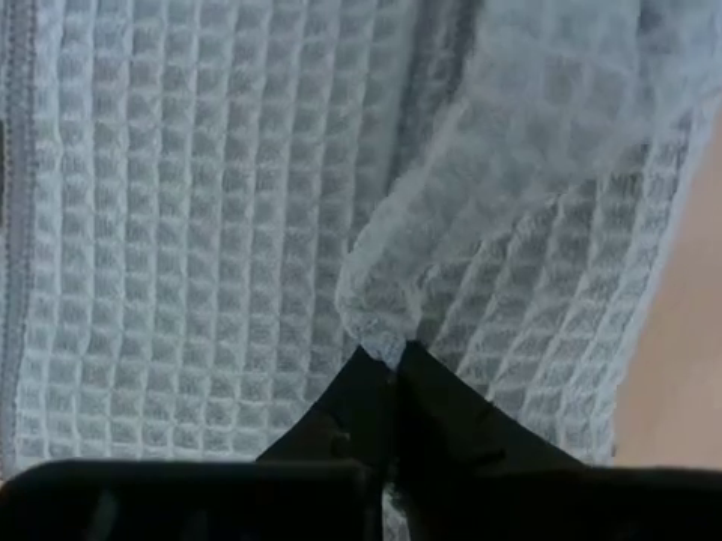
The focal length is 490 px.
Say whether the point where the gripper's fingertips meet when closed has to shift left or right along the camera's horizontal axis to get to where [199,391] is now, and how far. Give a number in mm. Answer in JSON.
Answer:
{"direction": "left", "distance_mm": 42}

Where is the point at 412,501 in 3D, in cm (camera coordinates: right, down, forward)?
(0.8, 3.6, 7.6)

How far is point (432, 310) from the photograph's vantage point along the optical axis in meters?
0.11

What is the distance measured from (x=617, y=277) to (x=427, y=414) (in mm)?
68

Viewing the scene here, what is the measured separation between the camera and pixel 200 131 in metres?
0.11

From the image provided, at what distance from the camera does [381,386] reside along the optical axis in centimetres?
8.3

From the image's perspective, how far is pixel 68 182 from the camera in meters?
0.10

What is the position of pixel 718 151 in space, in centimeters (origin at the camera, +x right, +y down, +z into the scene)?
(8.2, -2.7, 11.6)

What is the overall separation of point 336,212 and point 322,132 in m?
0.02

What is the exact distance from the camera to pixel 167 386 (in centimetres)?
11.3

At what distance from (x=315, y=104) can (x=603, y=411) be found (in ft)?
0.33

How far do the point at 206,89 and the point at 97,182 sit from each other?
0.03 meters

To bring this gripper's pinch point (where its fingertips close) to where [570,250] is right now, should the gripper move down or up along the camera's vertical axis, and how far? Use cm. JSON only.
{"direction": "up", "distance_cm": 2.5}

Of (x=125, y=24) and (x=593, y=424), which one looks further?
(x=593, y=424)

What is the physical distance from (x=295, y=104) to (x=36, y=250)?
6.7 centimetres

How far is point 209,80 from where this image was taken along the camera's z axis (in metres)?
0.10

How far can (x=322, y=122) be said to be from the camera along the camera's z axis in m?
0.11

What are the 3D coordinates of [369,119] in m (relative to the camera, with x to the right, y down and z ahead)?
(0.002, -0.034, 0.111)

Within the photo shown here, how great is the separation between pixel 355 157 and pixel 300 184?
0.01m

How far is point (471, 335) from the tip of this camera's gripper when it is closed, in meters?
0.02

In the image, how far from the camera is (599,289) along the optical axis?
0.11 meters

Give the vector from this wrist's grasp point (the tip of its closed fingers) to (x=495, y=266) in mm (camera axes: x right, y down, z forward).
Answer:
(27, -21, 2)

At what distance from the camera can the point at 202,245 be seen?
0.11 metres
